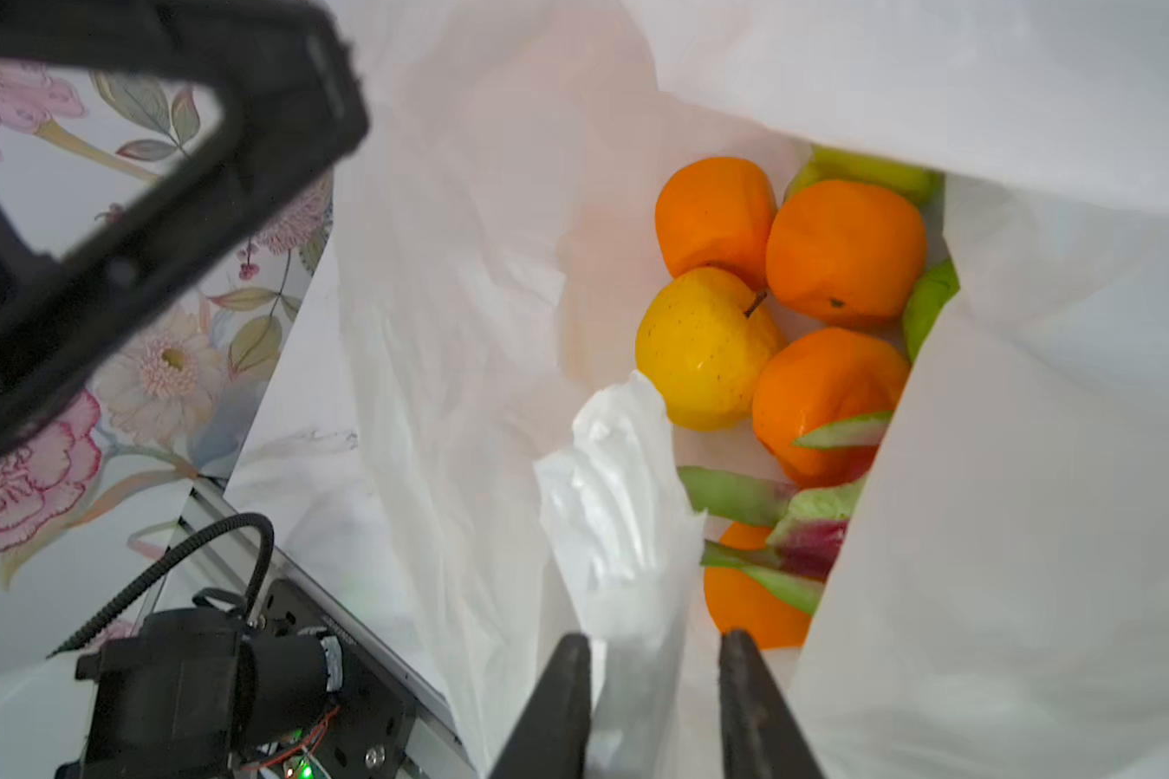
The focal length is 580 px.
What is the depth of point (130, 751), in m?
0.303
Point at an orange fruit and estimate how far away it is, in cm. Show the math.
Location: (846, 240)
Edges: (769, 234), (922, 272)
Span in the image = √((922 - 769)² + (272 - 234)²) = 158 px
Actual span ≈ 7.1 cm
Distance from the camera = focal length × actual span / span in the image = 580 × 7.1 / 158 = 26.1 cm
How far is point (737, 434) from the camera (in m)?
0.318
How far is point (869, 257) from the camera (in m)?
0.256
